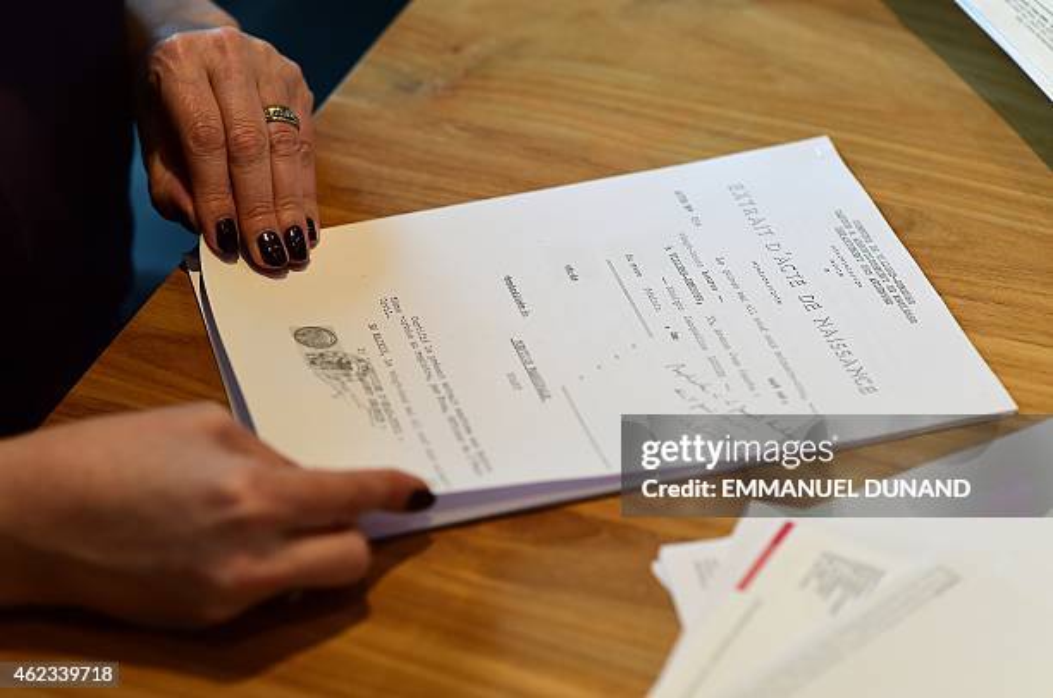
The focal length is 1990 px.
**How long is the white paper document at (591, 324) please?
Options: 48.9 cm | 17.0 cm | 28.8 cm | 10.0 cm**
28.8 cm

**Where along the depth axis is the white paper document at (591, 324), counting from the camera?
Options: 81.2 cm | 134.4 cm**
81.2 cm

